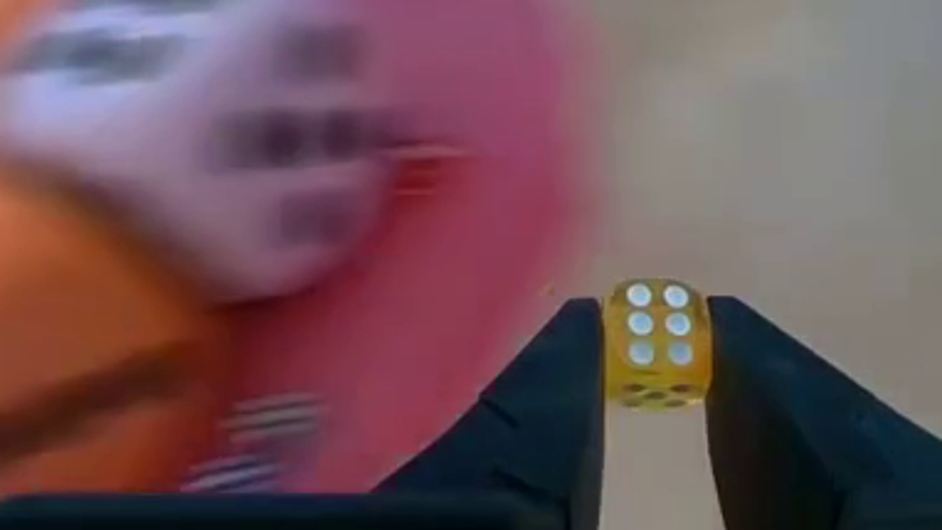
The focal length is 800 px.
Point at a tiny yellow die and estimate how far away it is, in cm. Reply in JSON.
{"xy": [657, 343], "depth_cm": 9.5}
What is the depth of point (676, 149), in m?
0.255
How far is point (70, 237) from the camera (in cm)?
18.0
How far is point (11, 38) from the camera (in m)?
0.220
